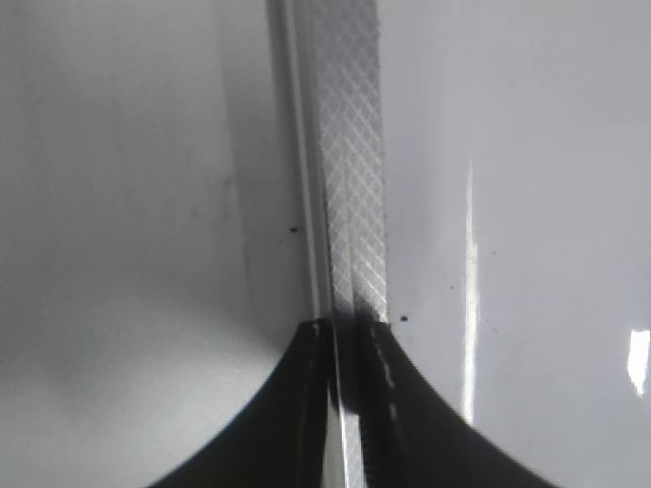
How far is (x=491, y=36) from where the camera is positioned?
11.5cm

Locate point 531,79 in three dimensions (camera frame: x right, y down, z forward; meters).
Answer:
(0.050, -0.036, 0.121)

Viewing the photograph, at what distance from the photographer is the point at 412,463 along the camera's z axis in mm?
66

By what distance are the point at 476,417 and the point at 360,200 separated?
0.254ft

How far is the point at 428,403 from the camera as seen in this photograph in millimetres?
83

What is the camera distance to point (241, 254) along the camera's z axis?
112 millimetres

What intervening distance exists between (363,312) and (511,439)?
0.236 feet

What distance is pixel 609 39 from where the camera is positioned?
0.12 metres

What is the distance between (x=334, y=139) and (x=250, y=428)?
0.06m

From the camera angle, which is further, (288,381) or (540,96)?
(540,96)

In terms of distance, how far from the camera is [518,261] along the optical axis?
133 mm

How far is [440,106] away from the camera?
0.381ft

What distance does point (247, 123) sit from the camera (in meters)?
0.11

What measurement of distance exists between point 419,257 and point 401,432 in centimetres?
5.6

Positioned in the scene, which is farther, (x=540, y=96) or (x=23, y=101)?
(x=540, y=96)

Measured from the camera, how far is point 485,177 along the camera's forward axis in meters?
0.12

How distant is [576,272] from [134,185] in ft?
0.38

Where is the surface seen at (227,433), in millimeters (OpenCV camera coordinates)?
(-15, 31, 75)

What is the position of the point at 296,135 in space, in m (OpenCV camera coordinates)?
(-0.006, -0.020, 0.110)

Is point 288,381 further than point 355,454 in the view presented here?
No

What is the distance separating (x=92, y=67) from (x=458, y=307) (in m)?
0.10
